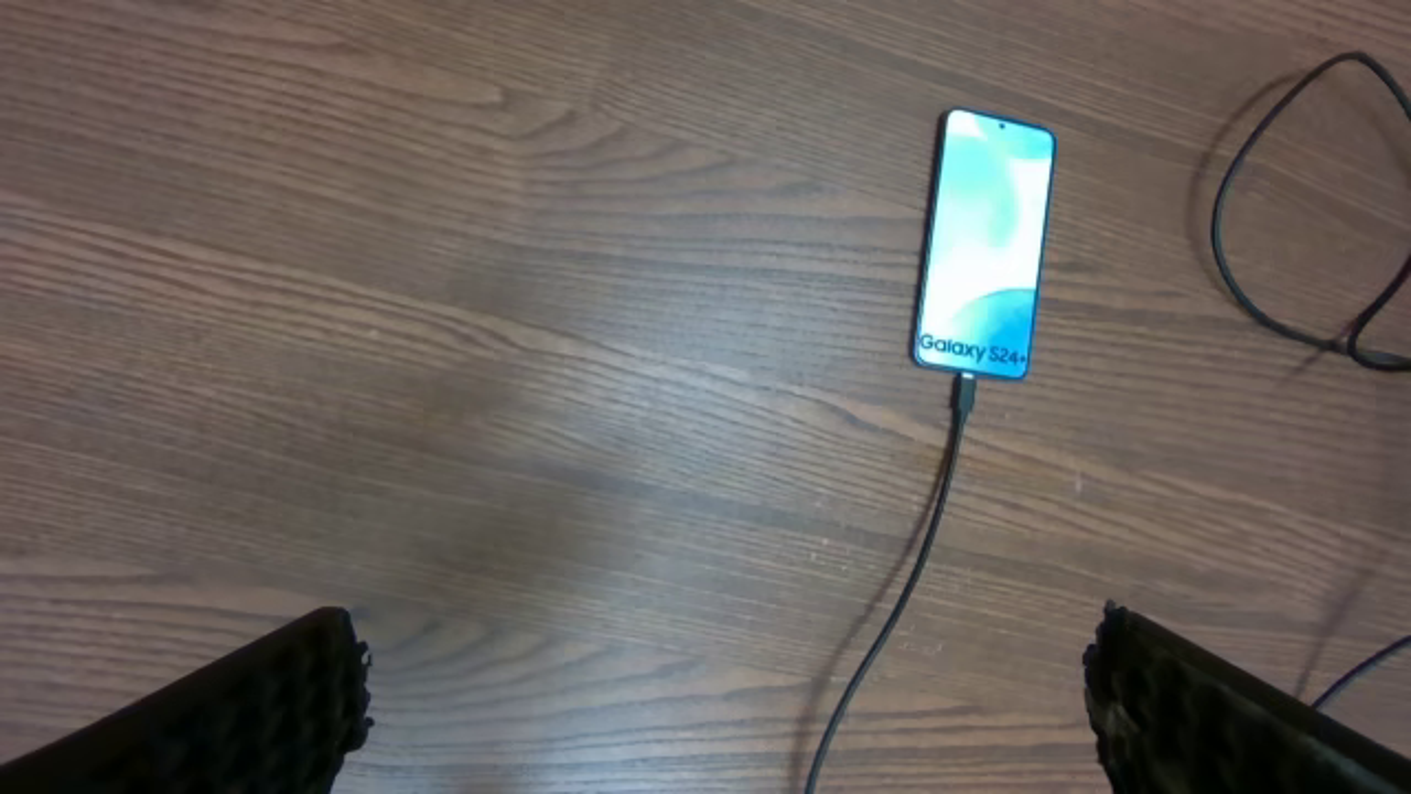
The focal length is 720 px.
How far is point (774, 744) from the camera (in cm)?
41.0
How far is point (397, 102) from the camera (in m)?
0.38
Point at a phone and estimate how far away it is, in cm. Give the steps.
Position in the image: (977, 307)
Edge pixels: (969, 371), (1001, 117)
Apparent span = √((1001 - 969)² + (371 - 117)²) = 256 px
Real span ≈ 15.6 cm
Distance from the camera = focal length × real span / apparent span = 720 × 15.6 / 256 = 43.9 cm
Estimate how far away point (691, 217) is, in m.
0.41
